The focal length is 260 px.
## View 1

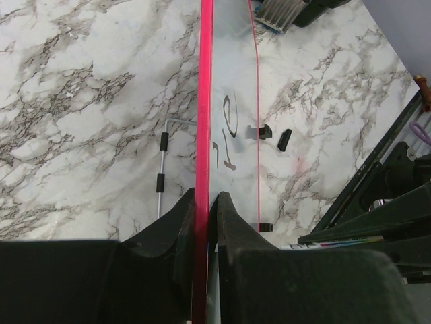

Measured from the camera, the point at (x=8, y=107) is 0.317 m away.
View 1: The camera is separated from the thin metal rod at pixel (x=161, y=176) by 0.368 m.
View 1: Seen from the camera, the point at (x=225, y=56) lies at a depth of 0.167 m.
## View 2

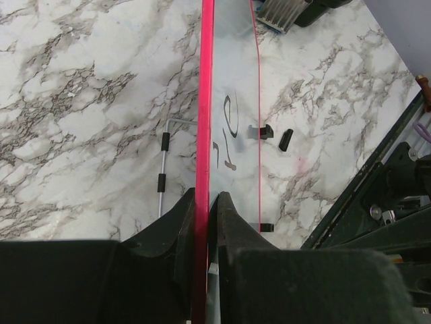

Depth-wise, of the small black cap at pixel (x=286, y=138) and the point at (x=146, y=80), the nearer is the point at (x=146, y=80).
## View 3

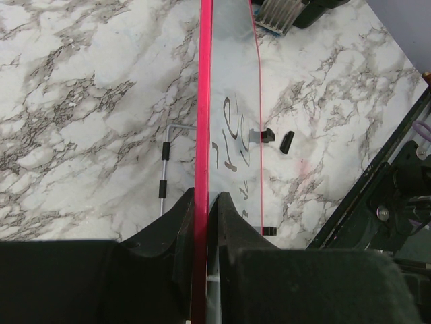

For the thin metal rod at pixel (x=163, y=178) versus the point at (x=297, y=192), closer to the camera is the thin metal rod at pixel (x=163, y=178).
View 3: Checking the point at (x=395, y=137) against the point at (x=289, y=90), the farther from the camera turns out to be the point at (x=395, y=137).
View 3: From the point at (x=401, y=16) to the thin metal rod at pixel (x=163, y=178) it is 0.647 m.
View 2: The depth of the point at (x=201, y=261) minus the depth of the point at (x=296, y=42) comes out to -0.401 m.
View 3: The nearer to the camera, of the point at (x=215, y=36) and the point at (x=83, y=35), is the point at (x=215, y=36).
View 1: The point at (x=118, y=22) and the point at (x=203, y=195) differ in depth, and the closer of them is the point at (x=203, y=195).
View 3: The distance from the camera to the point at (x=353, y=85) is 0.538 m.
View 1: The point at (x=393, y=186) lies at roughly 0.514 m from the camera.
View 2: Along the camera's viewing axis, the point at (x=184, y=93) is 0.403 m out.
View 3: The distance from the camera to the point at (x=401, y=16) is 0.593 m.
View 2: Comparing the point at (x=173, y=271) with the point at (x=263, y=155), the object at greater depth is the point at (x=263, y=155).
